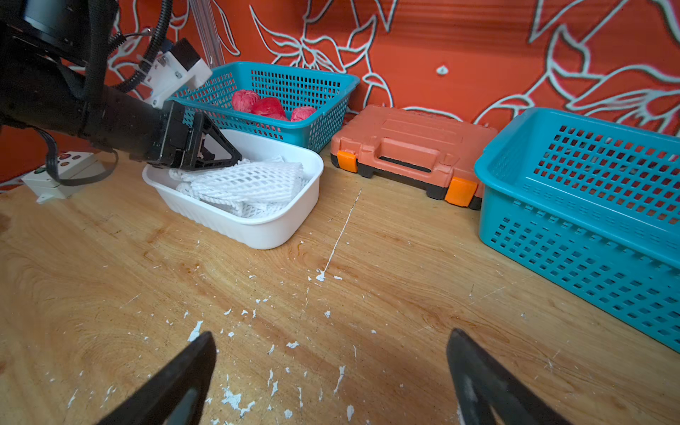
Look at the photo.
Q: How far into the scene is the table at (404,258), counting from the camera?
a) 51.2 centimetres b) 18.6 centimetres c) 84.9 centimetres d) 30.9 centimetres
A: d
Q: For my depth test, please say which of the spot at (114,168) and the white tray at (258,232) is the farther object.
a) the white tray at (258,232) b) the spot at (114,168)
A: b
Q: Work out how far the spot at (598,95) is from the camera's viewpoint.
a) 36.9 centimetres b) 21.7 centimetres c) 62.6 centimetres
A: a
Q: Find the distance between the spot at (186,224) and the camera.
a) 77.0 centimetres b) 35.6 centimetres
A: b
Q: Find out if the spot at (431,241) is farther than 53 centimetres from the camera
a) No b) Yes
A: a
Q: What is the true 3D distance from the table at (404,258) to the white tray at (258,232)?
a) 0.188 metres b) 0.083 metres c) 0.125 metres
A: a
